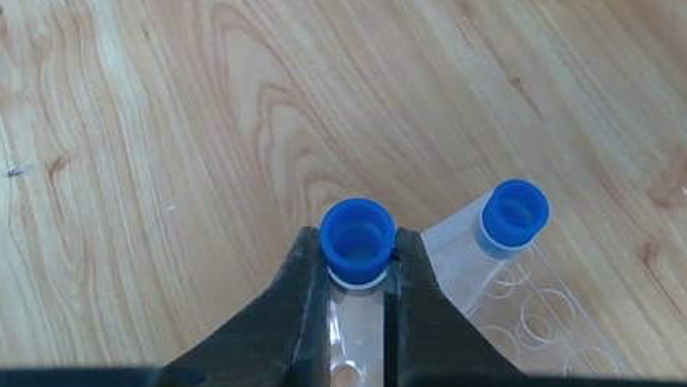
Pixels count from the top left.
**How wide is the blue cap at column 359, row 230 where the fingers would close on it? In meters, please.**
0.013 meters

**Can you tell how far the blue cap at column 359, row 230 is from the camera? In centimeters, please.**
12.6 centimeters

